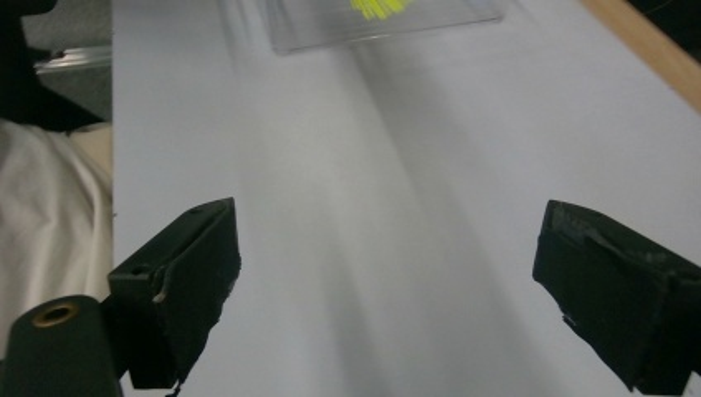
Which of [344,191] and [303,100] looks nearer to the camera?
[344,191]

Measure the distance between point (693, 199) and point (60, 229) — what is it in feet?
1.58

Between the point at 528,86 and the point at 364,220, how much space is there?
0.691ft

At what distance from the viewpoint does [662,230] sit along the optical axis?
0.870 feet

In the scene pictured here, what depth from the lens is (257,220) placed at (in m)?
0.25

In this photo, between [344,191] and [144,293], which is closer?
[144,293]

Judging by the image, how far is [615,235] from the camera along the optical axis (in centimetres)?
7.1

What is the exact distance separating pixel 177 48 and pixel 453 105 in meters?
0.26

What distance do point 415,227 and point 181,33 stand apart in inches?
11.42

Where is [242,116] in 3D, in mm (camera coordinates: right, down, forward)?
(-89, -67, 297)

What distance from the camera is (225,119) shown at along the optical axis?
0.967ft

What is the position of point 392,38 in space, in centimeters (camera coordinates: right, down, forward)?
(4.2, -15.8, 35.5)

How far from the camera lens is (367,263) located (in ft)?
0.79

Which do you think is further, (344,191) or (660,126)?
(660,126)

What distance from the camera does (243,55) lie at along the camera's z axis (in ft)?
1.09

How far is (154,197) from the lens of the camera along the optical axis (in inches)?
10.09

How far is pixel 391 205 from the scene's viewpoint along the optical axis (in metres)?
0.26
